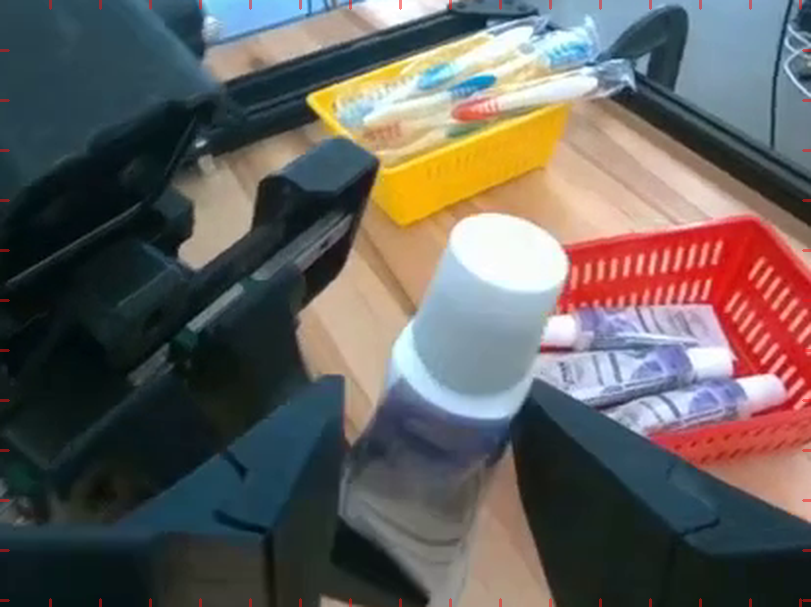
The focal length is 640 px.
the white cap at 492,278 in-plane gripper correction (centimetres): right by 0 / up by 3
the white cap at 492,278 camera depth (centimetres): 8
